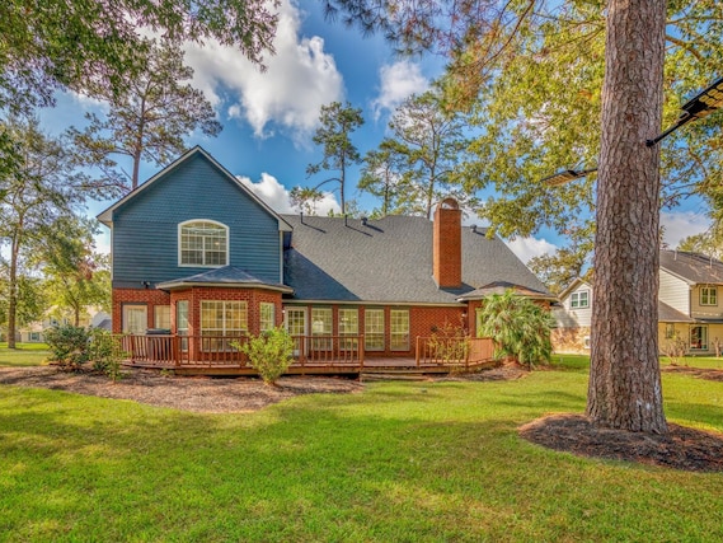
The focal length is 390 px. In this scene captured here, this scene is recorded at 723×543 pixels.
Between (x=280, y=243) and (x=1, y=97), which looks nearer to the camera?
(x=1, y=97)

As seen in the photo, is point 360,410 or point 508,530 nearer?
point 508,530

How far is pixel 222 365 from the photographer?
1087cm

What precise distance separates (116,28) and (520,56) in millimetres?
8330

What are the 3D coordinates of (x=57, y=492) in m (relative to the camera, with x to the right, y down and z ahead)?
(-2.92, 2.12, 3.70)

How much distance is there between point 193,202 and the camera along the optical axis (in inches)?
537

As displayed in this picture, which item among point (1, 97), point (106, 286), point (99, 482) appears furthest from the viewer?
point (106, 286)

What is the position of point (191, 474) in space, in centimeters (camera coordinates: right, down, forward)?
(-181, 215, 411)

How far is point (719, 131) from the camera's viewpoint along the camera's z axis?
30.1 feet

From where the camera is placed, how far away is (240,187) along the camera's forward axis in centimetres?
1392

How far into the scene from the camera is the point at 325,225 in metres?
17.8

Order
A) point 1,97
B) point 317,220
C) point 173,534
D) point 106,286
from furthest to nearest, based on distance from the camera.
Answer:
1. point 106,286
2. point 317,220
3. point 1,97
4. point 173,534

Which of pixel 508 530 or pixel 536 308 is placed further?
pixel 536 308

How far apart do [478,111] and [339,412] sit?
28.2 ft

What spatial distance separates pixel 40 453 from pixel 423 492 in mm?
4687

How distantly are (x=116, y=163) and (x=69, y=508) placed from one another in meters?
23.1

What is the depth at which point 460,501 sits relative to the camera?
3502 mm

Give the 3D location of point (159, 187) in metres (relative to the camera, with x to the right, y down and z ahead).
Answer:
(-7.02, -2.91, 13.45)

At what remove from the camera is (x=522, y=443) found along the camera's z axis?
16.3 feet

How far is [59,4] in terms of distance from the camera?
5259mm

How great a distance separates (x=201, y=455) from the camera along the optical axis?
4.70 meters

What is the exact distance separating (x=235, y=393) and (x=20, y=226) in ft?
62.7

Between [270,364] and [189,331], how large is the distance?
356 centimetres
